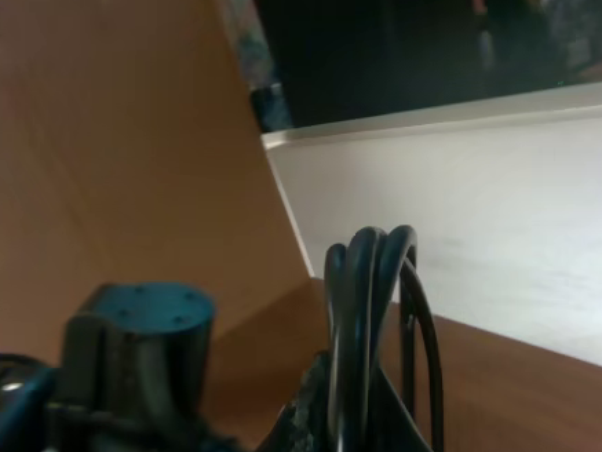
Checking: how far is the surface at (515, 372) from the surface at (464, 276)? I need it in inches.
Approximately 6.7 inches

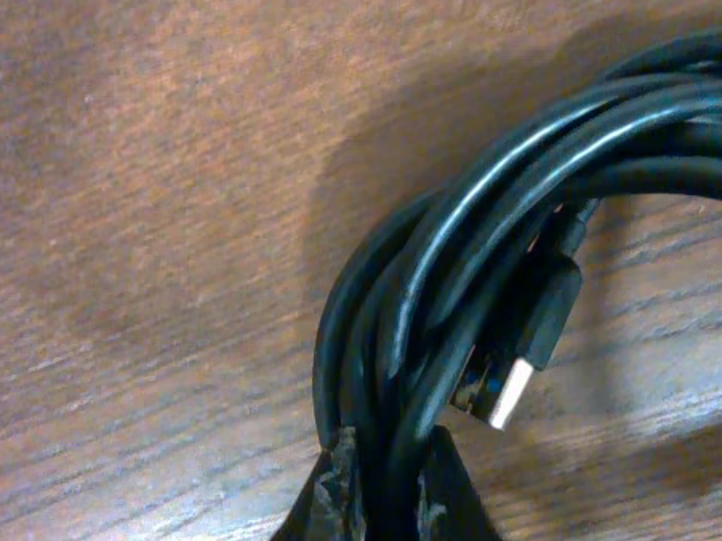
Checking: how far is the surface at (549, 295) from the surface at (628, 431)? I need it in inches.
Approximately 1.5 inches

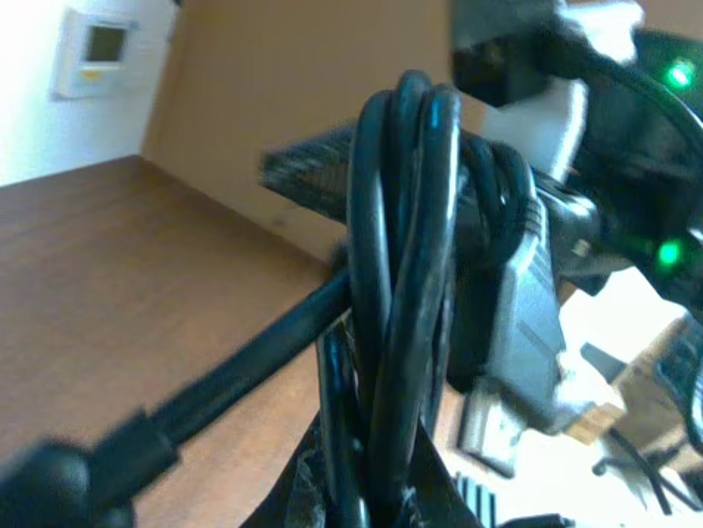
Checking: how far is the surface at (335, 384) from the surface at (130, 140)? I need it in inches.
Approximately 38.1 inches

